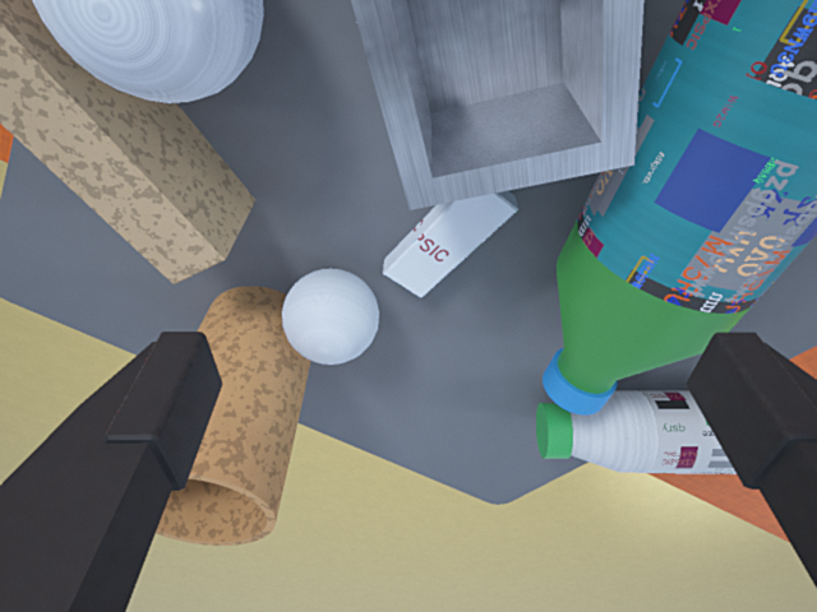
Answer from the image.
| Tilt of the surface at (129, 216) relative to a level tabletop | 0° |
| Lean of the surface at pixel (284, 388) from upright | 1° |
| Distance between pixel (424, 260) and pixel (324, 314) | 48 millimetres |
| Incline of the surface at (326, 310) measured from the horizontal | 50° |
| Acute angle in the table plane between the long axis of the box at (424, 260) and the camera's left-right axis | 51° |
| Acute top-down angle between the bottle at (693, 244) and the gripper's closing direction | 79° |
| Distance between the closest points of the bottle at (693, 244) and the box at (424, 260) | 22 millimetres |
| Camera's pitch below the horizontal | 48° |
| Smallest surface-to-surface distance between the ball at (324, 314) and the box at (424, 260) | 9 millimetres |
